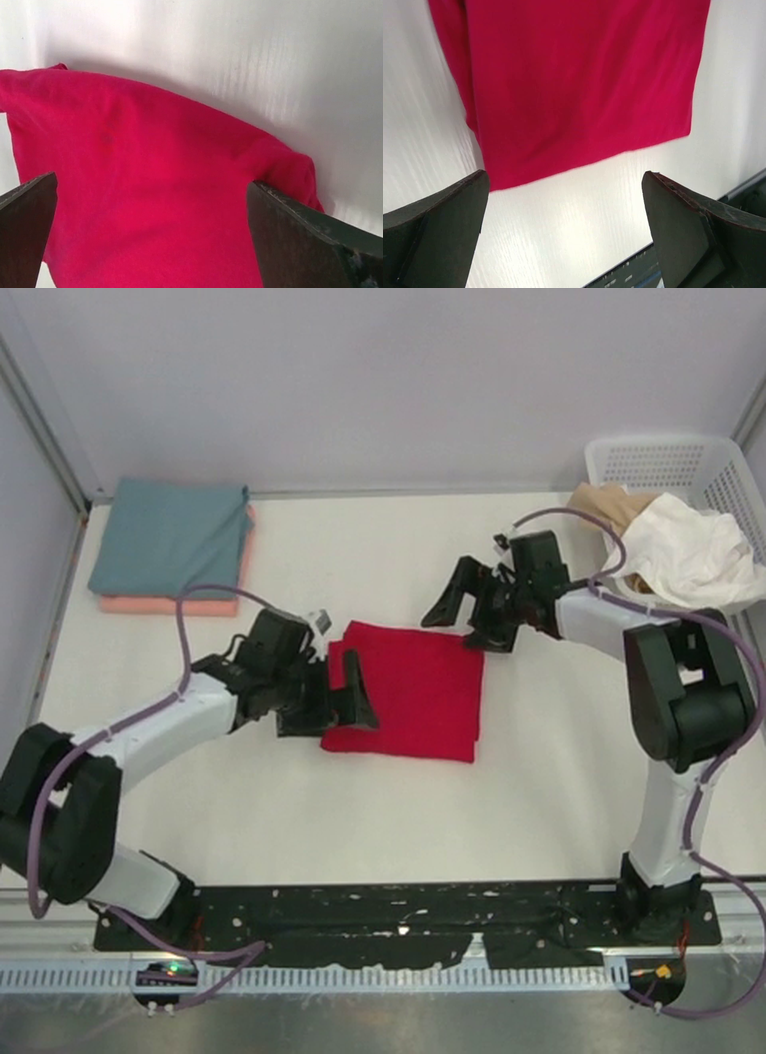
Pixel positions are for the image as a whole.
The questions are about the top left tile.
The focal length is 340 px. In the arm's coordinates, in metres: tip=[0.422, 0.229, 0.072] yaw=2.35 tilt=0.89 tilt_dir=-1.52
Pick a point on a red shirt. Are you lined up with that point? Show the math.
Red shirt: at (151, 161)
Where the gripper would land if lowered straight down: (185, 168)
Error right in the picture ≈ -0.020 m
Error up in the picture ≈ -0.002 m
Picture right, in the arm's axes = (cos(yaw), sin(yaw)) = (cos(2.35), sin(2.35)) = (-0.703, 0.711)
Picture up, in the arm's axes = (-sin(yaw), cos(yaw)) = (-0.711, -0.703)
Move = error right × picture right + error up × picture up = -0.020 × (-0.703, 0.711) + (-0.002) × (-0.711, -0.703) = (0.015, -0.013) m
Goal = tip + move = (0.422, 0.229) + (0.015, -0.013) = (0.437, 0.216) m
Distance to move = √(0.015² + (-0.013)²) = 0.01985 m
Lined up (within 0.02 m)? 0.01985 < 0.02, so yes
